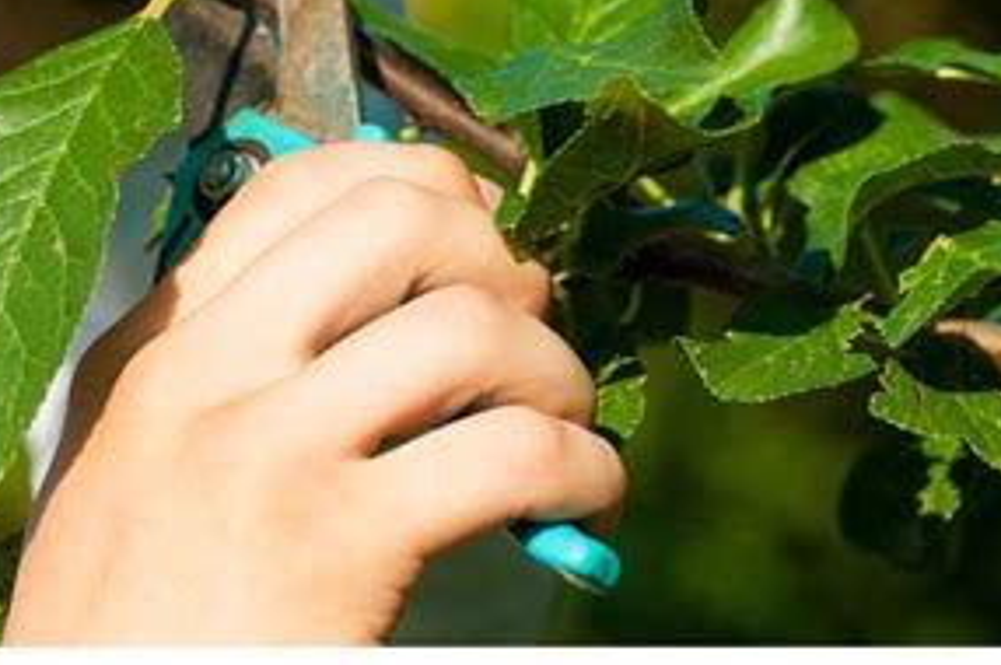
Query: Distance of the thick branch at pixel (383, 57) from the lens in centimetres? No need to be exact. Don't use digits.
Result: Ninety-one centimetres.
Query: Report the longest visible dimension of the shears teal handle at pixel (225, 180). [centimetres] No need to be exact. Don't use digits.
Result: Fourteen centimetres.
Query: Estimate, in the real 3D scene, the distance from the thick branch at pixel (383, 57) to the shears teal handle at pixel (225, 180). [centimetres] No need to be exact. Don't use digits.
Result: Six centimetres.
